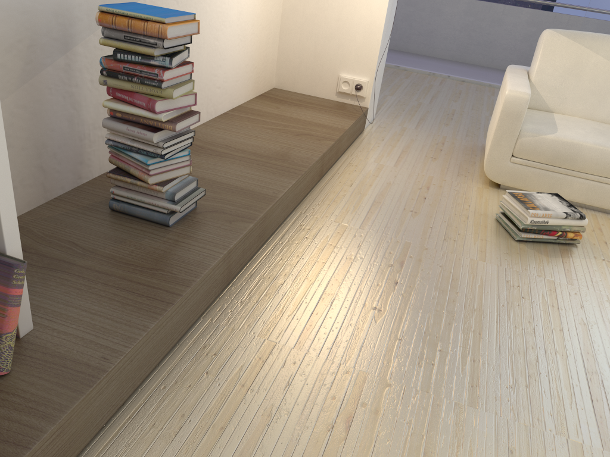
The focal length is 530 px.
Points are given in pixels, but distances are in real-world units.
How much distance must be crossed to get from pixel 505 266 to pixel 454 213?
49 centimetres

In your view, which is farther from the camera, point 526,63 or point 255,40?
point 526,63

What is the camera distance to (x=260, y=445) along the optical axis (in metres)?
1.30

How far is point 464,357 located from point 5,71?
168 centimetres

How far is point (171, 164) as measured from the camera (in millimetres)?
1845

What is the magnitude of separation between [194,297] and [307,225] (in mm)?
857

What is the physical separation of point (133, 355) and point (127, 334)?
0.20 ft

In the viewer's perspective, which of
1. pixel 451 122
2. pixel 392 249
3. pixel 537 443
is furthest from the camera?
pixel 451 122

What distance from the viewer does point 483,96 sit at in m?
5.27

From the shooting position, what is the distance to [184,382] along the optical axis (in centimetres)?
145

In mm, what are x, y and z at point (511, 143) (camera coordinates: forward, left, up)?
(2927, -1144, 470)

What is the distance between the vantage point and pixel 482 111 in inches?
185

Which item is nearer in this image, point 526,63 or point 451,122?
point 451,122

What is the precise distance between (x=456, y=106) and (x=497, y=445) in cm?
385

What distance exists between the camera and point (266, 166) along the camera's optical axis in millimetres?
2482

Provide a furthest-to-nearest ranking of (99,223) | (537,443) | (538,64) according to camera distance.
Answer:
1. (538,64)
2. (99,223)
3. (537,443)

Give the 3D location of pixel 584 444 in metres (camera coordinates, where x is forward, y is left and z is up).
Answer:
(1.44, -0.76, -0.59)

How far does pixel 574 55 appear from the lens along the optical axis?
320cm

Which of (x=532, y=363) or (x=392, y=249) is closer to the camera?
(x=532, y=363)

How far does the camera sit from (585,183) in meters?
2.89

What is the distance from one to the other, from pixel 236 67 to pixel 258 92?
1.43 feet

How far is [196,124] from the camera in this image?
9.36 ft

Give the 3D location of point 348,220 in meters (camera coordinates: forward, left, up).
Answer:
(2.46, -0.20, 0.04)
